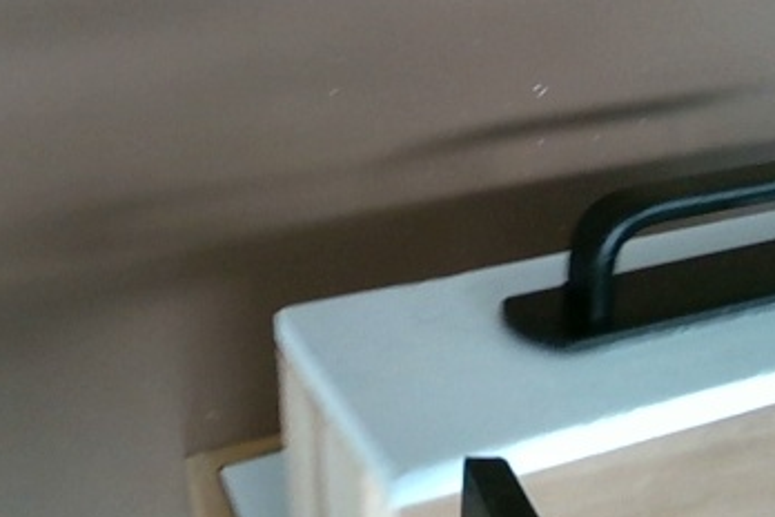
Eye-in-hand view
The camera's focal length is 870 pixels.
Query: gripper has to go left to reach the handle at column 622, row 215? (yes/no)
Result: no
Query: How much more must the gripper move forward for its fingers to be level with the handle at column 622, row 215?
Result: 7.5 centimetres in the pointing direction.
